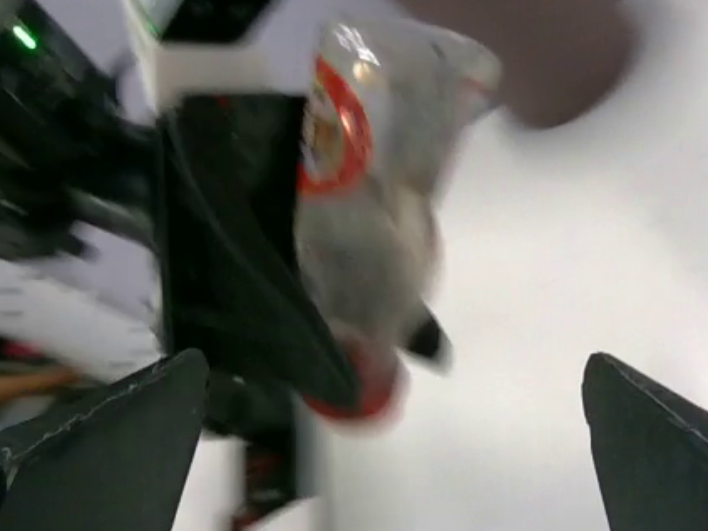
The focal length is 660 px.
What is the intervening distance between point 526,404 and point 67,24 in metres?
0.615

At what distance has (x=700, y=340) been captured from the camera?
1.367 feet

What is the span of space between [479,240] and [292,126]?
0.383 metres

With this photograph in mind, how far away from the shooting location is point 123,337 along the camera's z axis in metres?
0.731

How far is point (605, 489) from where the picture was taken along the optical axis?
126 millimetres

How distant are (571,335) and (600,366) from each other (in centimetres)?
38.2

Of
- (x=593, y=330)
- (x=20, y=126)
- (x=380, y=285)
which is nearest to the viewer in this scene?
(x=380, y=285)

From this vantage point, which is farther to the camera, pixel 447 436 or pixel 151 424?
pixel 447 436

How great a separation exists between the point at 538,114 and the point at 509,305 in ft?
0.728

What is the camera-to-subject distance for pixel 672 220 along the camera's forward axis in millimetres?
484

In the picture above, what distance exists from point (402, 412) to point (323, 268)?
40.2 centimetres

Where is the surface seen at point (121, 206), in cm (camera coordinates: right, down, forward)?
(-9.8, -2.5, 29.1)

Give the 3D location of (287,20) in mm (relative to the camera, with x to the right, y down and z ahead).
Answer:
(-73, -272, 746)

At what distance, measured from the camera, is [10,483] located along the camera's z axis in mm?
84

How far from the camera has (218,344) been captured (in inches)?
10.07

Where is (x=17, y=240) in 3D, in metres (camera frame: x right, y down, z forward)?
(-0.168, -0.012, 0.345)

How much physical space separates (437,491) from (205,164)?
0.369 m

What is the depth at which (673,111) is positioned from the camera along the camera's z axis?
54.1 cm

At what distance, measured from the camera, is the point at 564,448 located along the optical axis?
0.449m

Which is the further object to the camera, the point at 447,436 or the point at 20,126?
the point at 447,436

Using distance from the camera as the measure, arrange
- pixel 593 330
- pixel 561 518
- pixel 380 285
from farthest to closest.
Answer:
pixel 593 330 > pixel 561 518 > pixel 380 285

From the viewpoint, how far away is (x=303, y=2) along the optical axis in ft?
2.407

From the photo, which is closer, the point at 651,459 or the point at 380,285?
the point at 651,459
